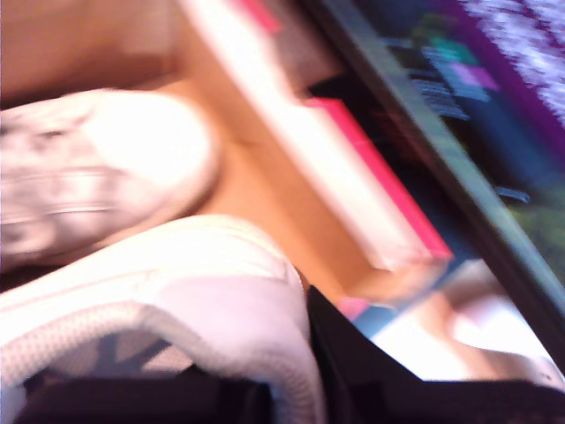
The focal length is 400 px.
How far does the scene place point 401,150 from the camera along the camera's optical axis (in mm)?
203

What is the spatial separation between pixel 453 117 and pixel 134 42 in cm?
18.7

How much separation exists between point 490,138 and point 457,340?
18.5cm

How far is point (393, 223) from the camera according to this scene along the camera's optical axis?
176mm

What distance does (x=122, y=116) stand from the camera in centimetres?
22.7

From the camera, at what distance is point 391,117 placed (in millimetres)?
197

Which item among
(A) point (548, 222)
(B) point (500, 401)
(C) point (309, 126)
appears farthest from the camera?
(C) point (309, 126)

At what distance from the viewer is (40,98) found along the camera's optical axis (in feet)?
0.771

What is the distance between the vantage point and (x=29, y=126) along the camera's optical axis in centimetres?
20.0

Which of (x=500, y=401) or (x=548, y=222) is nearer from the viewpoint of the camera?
(x=500, y=401)

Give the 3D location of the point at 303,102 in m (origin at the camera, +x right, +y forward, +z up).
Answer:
(0.008, 0.203, 0.056)

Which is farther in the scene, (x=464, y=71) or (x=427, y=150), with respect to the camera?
(x=427, y=150)

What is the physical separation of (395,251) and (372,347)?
3.44 inches

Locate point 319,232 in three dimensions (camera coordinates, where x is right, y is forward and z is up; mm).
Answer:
(18, 231, -12)

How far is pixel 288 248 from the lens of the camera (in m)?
0.265

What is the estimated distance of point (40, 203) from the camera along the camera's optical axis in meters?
0.184

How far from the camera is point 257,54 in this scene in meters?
0.198

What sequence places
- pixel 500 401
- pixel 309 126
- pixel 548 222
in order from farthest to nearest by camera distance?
pixel 309 126 → pixel 548 222 → pixel 500 401

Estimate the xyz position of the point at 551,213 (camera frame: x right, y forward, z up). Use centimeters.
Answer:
(10.5, 16.0, 0.0)

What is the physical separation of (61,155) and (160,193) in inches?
1.97

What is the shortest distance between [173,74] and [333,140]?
153mm

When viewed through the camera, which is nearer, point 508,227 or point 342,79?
point 508,227

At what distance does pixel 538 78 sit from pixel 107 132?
202 mm
